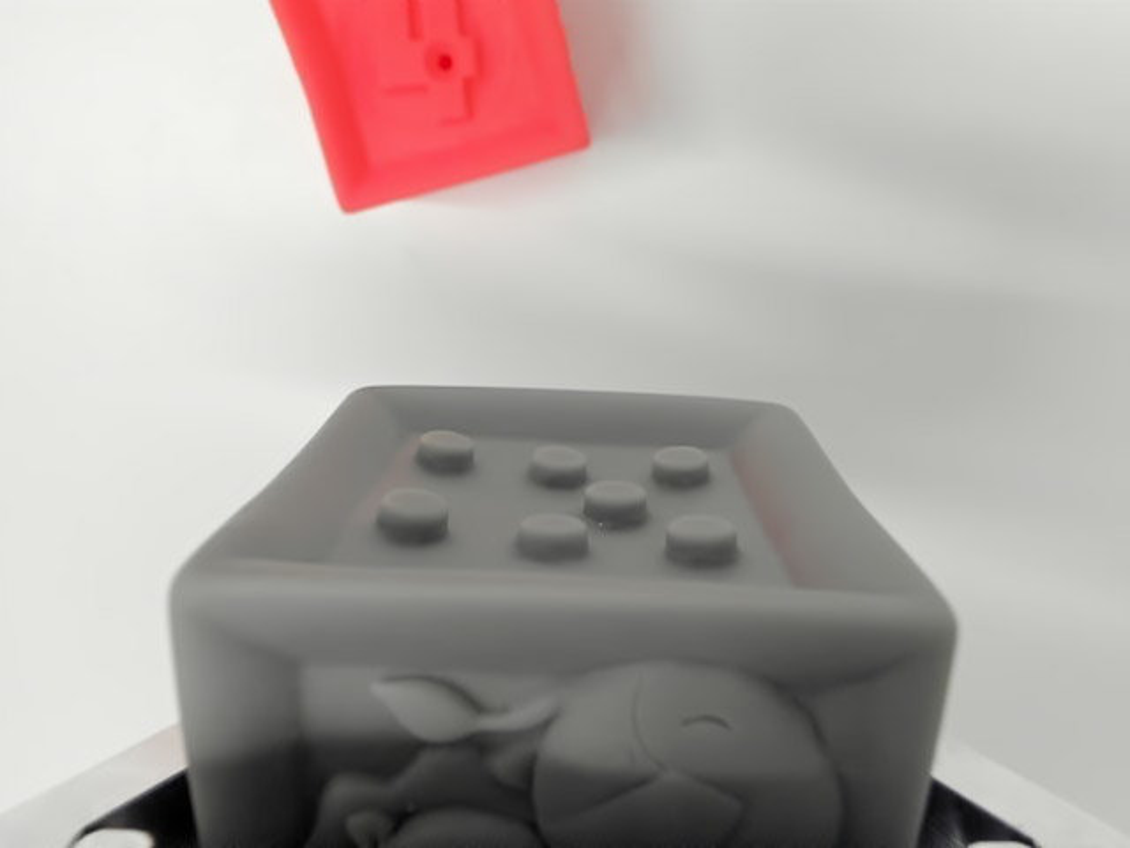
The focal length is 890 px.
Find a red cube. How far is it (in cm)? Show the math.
Location: (433, 96)
Endpoints: (312, 106), (564, 39)
Size in the image = sqrt((564 - 312)**2 + (106 - 39)**2) = 261 px
Physical size ~ 5.3 cm
Depth = focal length * physical size / size in the image = 890 * 5.3 / 261 = 18.1 cm
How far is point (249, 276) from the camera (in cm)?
24.4
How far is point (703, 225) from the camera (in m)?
0.239
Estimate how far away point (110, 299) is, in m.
0.246
